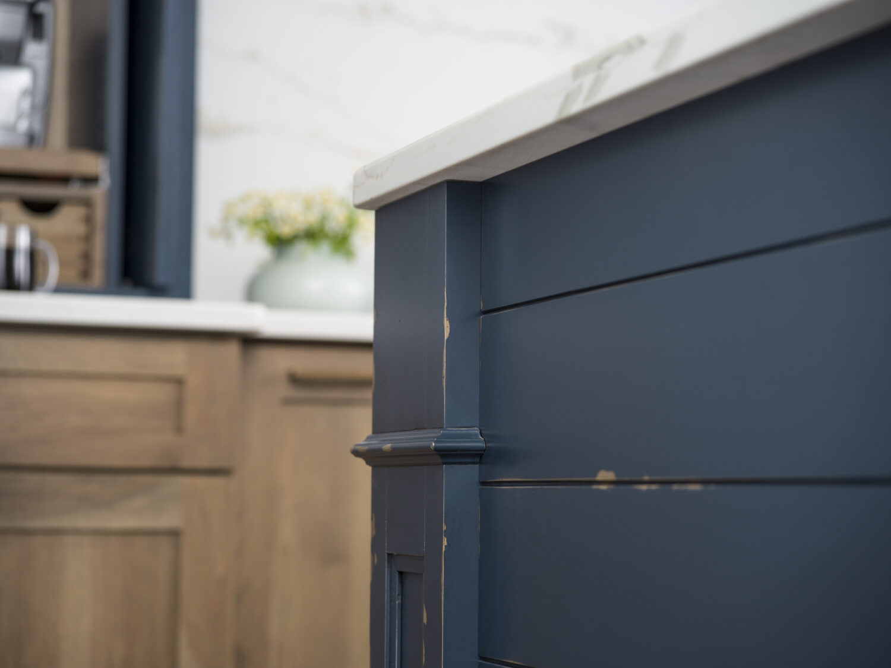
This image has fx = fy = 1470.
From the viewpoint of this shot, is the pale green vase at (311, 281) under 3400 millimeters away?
Yes
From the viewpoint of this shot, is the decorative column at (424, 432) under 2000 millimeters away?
Yes
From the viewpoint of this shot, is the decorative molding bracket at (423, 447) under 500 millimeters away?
No
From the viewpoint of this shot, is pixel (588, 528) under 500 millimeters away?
No
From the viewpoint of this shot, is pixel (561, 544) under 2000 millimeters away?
Yes
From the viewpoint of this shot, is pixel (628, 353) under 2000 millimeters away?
Yes
